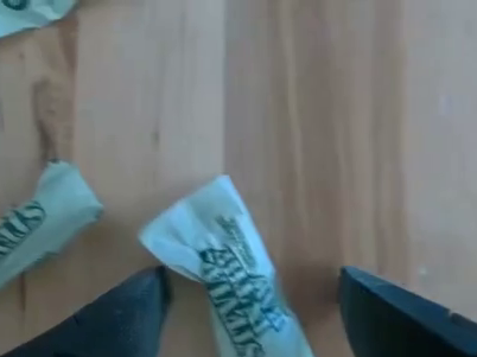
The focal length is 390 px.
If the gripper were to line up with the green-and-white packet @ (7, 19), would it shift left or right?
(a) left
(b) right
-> (a)
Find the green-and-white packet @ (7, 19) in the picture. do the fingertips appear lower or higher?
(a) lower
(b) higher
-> (a)
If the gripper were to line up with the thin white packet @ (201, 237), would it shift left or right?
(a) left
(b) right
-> (a)
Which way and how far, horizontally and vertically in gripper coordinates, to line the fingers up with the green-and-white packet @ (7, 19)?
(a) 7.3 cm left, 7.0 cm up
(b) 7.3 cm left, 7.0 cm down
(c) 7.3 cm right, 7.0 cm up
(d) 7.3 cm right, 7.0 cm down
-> (a)
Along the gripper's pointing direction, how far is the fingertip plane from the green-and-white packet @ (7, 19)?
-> 2.8 cm.
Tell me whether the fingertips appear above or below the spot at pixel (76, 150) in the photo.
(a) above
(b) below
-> (b)
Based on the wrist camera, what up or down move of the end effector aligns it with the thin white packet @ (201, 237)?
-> 1.3 cm up.
